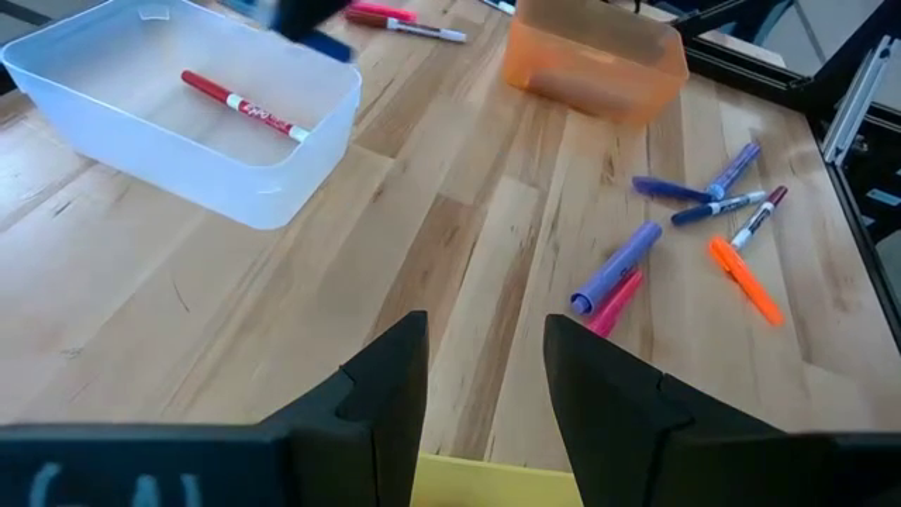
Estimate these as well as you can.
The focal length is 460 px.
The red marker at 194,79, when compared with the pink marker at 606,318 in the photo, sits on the left.
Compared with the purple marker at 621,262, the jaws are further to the left in the image.
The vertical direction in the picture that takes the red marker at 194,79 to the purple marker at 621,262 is down.
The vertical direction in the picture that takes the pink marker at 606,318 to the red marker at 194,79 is up.
